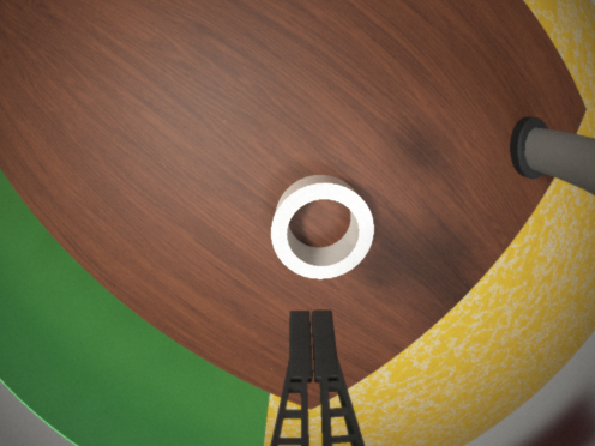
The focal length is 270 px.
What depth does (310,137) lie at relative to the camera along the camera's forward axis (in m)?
0.28

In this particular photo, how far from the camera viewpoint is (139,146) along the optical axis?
28.4 centimetres

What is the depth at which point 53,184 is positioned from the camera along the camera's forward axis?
0.982 feet

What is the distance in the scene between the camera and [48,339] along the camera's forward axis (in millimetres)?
324

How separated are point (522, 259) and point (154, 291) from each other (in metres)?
1.94

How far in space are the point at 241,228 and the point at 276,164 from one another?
0.09m

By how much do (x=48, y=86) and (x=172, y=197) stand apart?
29.9 centimetres

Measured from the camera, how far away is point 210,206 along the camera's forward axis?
0.31 m

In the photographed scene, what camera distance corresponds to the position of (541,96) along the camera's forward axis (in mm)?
249

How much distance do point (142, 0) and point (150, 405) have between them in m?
0.70

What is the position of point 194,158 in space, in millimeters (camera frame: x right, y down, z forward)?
(-121, -75, 291)

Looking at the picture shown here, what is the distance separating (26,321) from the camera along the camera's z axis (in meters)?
0.30

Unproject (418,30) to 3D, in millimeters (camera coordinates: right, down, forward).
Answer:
(148, -224, 234)

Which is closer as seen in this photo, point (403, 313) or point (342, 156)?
point (342, 156)

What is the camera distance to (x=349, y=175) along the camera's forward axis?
11.72 inches

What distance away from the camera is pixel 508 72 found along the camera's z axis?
9.56 inches

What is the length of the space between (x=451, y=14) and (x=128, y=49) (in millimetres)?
419

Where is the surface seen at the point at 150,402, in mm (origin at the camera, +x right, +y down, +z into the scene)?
(-296, 383, 406)

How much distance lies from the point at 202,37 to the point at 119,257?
13.06 inches

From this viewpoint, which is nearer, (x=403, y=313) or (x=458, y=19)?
(x=458, y=19)
